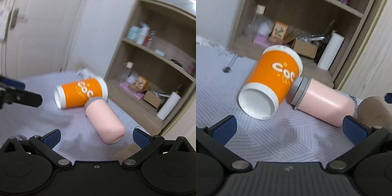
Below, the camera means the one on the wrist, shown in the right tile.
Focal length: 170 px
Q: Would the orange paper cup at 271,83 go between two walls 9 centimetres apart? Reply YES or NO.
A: YES
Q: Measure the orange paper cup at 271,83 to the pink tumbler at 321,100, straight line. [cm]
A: Roughly 9.9 centimetres.
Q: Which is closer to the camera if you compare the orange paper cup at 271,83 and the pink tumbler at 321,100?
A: Going with the orange paper cup.
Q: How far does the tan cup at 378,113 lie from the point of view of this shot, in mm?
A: Approximately 278 millimetres.
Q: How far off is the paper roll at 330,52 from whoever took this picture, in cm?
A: The depth is 75.3 centimetres.
